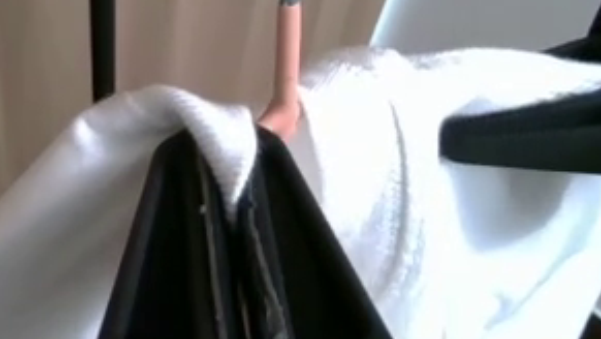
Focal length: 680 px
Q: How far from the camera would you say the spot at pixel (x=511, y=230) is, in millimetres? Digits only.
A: 224
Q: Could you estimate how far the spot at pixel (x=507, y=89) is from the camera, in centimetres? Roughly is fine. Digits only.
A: 20
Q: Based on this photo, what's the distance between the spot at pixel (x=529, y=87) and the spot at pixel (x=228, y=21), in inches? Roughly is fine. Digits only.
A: 35
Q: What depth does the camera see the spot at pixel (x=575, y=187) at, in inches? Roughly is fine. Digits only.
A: 9
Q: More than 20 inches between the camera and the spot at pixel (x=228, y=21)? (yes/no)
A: yes
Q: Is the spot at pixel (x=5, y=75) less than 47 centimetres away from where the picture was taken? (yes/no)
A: no
